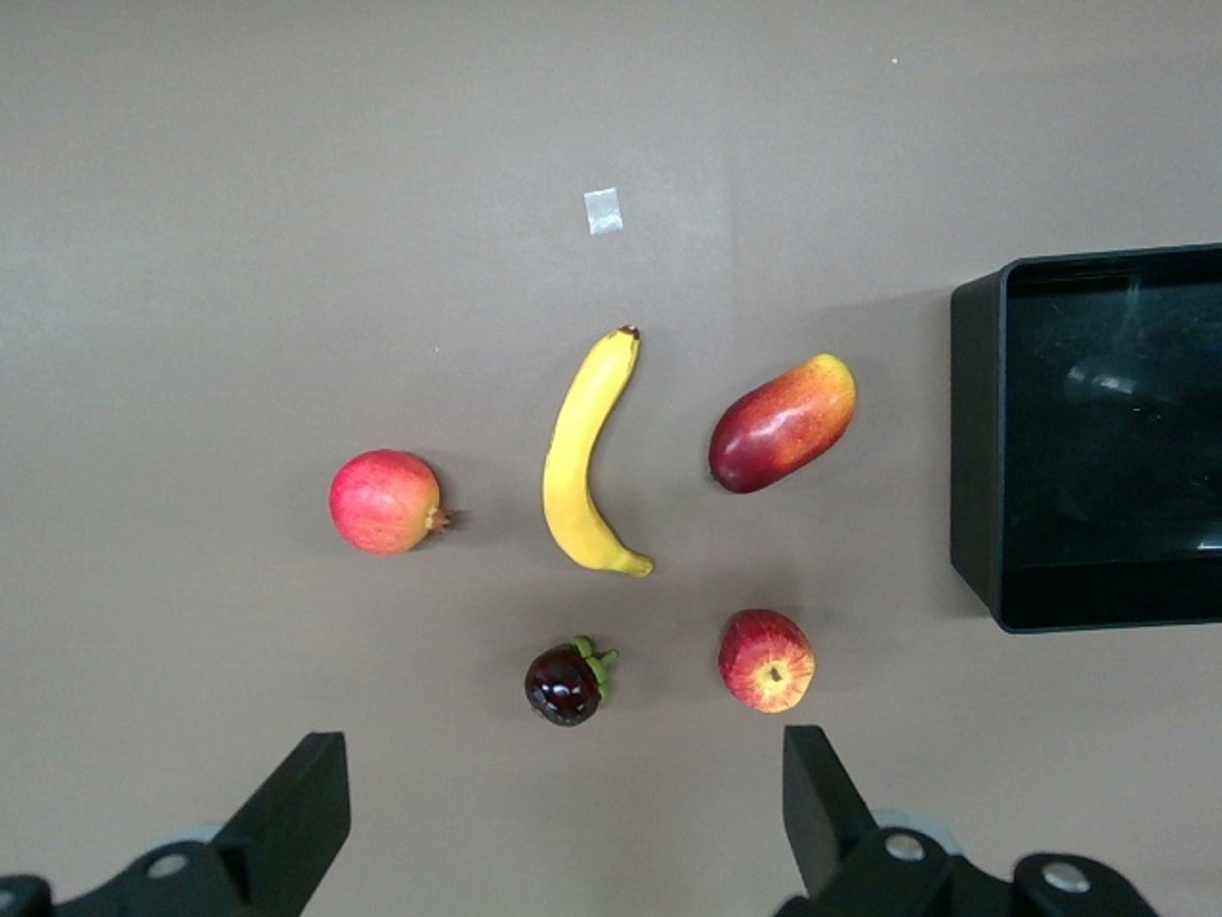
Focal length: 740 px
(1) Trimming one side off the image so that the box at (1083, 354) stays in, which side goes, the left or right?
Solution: left
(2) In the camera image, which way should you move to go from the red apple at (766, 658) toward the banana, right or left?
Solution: left
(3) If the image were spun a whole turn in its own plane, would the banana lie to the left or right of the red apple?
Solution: left
